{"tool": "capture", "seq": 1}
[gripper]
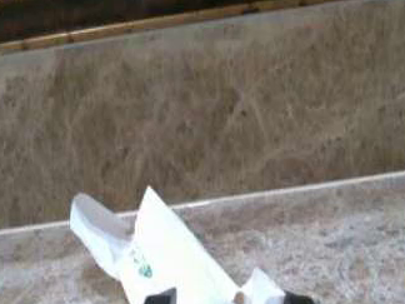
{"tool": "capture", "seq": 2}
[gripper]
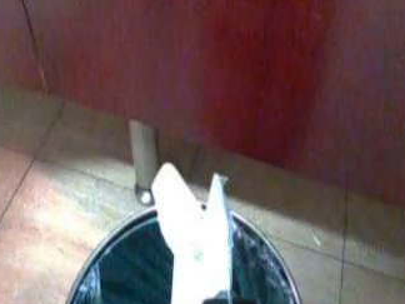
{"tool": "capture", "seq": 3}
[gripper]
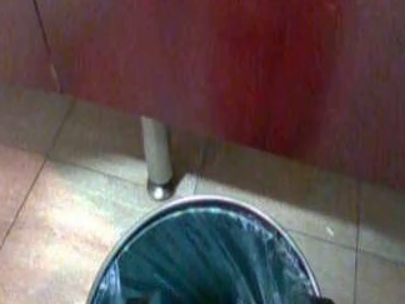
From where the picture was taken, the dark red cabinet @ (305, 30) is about 43.9 cm away.
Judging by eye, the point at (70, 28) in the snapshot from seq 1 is 34.4 cm from the camera.
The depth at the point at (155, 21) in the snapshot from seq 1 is 34.3 cm.
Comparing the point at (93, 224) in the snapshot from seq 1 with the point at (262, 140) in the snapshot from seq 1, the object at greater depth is the point at (262, 140) in the snapshot from seq 1.
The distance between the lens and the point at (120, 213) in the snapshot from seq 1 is 38.4 cm.
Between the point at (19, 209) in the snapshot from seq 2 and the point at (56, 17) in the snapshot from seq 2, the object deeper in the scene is the point at (19, 209) in the snapshot from seq 2.
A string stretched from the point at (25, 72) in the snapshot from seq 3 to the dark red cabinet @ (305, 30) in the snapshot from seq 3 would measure 40.6 cm.
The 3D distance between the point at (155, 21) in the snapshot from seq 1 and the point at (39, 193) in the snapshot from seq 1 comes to 16.2 cm.
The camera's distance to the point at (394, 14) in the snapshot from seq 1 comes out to 34.4 cm.
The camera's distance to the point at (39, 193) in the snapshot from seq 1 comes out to 37.9 cm.
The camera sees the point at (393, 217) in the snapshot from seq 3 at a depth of 73.2 cm.
